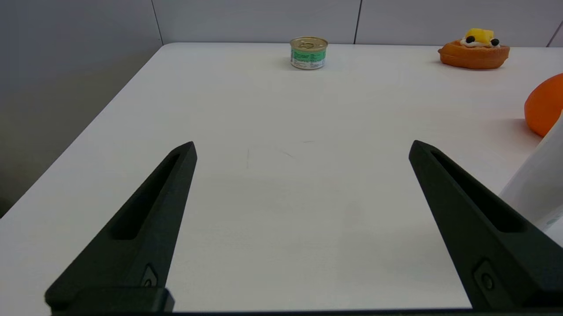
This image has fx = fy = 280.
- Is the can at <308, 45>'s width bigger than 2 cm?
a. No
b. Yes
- b.
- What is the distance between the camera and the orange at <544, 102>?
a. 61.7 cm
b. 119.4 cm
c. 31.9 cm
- c.
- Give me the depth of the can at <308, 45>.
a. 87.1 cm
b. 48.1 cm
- b.
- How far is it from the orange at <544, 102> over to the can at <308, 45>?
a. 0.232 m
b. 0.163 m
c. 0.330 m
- c.
